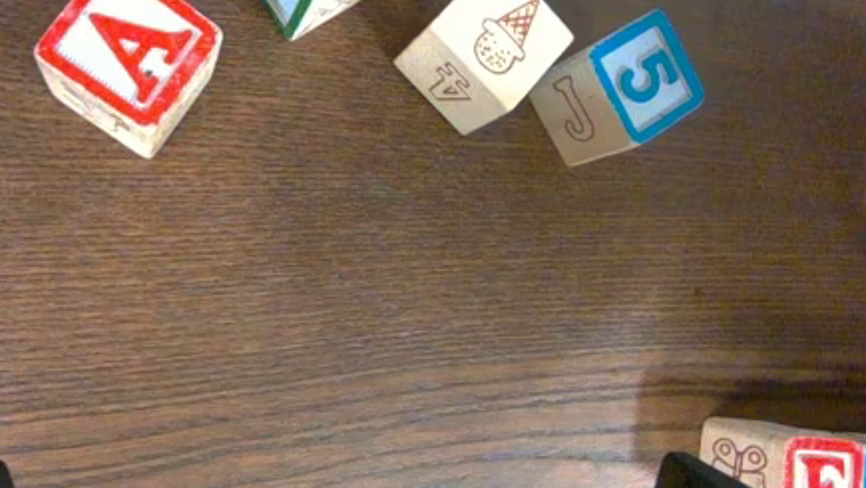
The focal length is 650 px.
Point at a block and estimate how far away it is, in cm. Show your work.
Pixel: (494, 40)
Endpoints: (445, 8), (528, 91)
Size in the image = √((528 − 445)² + (91 − 8)²) = 117 px
True size ≈ 3.0 cm
Depth = focal length × true size ÷ size in the image = 650 × 3.0 ÷ 117 = 16.7 cm
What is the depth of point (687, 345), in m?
0.215
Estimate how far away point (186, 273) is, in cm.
17.1
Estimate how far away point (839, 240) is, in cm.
23.6
